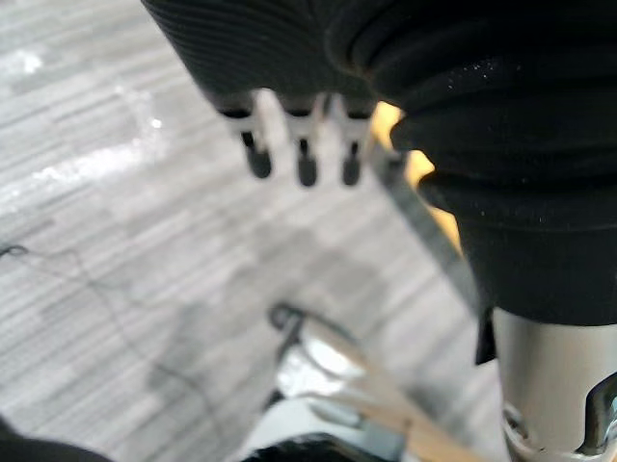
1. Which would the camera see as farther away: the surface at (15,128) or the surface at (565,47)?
The surface at (15,128)
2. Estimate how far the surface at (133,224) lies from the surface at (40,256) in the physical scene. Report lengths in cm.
14.6 cm
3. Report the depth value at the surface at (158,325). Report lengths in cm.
48.9 cm
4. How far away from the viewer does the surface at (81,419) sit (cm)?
43.9 cm
